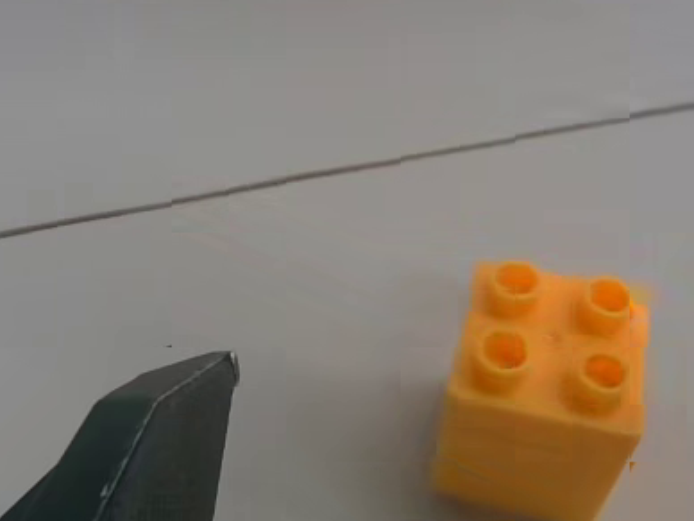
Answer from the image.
Pixel (625, 367) is how far from the camera in cm? Roughly is fine.
Answer: Around 10 centimeters
Of the two, pixel (363, 165) and pixel (417, 503), which is closest to the camera?
Answer: Pixel (417, 503)
the depth at the cube at pixel (542, 396) in cm? Roughly is fine.
Answer: Around 10 centimeters
If you measured straight from pixel (278, 197) to pixel (630, 298) with a ruler, what would you get in cm? Roughly is fine.
Answer: Around 10 centimeters
Pick the farther one: pixel (278, 197) or pixel (550, 475).
Answer: Pixel (278, 197)
What distance separates pixel (630, 298) from the camera in cm? Roughly is fine.
Answer: Around 11 centimeters
How far is pixel (101, 231) from me, looking through this camera in cm? Roughly is fine.
Answer: Around 18 centimeters
